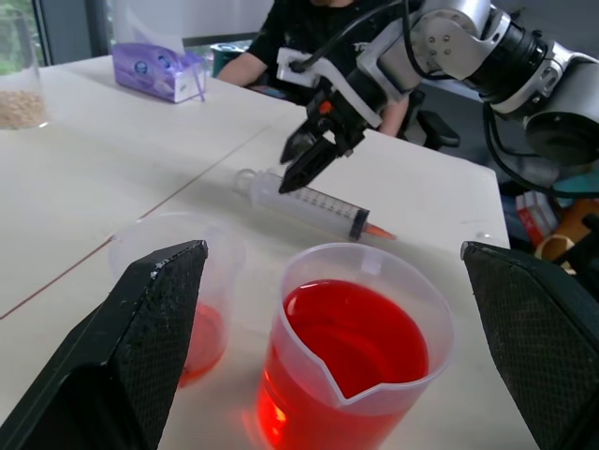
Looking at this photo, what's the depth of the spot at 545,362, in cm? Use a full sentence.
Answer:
The distance between the lens and the spot at 545,362 is 6.7 cm.
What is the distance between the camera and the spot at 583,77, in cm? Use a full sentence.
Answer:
The z-distance from the camera to the spot at 583,77 is 29.4 cm.
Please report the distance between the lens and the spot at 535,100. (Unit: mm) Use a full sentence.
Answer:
The spot at 535,100 lies at roughly 310 mm from the camera.
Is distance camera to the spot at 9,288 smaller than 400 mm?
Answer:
yep
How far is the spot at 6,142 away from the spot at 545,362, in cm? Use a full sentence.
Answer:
The segment joining the spot at 6,142 and the spot at 545,362 has a length of 56.7 cm.
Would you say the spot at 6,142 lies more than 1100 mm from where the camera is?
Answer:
nope
